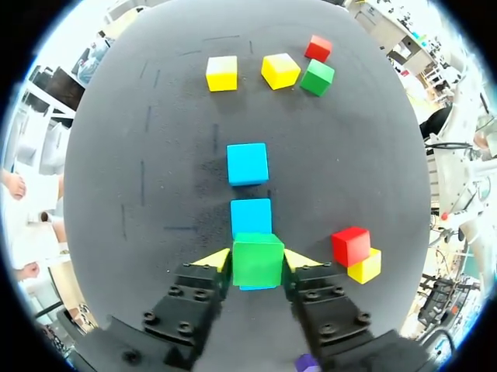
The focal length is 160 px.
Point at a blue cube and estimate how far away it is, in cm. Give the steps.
Position in the image: (247, 158)
Edge pixels: (245, 144), (249, 184)
Size in the image = √((249 − 245)² + (184 − 144)²) = 40 px
Real size ≈ 3.2 cm
Depth = focal length × real size / size in the image = 160 × 3.2 / 40 = 12.8 cm
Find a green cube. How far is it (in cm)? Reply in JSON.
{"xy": [258, 252], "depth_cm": 9.0}
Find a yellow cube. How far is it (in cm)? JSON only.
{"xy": [221, 73], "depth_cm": 12.9}
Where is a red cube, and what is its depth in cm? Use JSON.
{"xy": [351, 243], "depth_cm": 12.7}
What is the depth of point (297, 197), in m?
0.16
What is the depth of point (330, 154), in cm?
16.2
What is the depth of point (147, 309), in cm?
13.2
